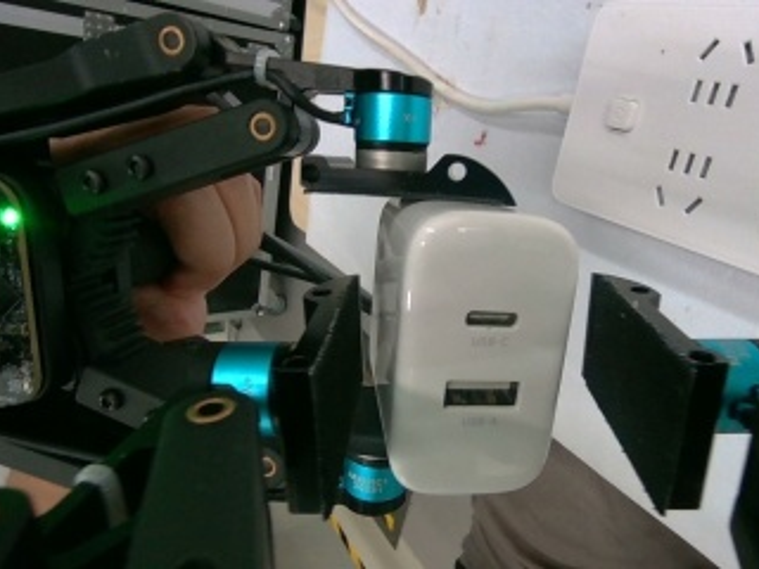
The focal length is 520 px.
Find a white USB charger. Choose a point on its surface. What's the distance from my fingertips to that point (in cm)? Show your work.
Where the fingertips would meet: at (462, 313), depth ≈ 11.2 cm
White USB charger: at (477, 356), depth ≈ 6.5 cm
Ahead = object depth - fingertip depth = 6.5 - 11.2 = -4.7 cm
Right of the fingertips ≈ -0.2 cm
Down from the fingertips ≈ 0.3 cm
Distance = √(ahead² + right² + down²) = √((-4.7)² + (-0.2)² + 0.3²) = 4.7 cm
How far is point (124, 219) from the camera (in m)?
0.094
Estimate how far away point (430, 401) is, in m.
0.066
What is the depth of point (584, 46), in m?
0.254
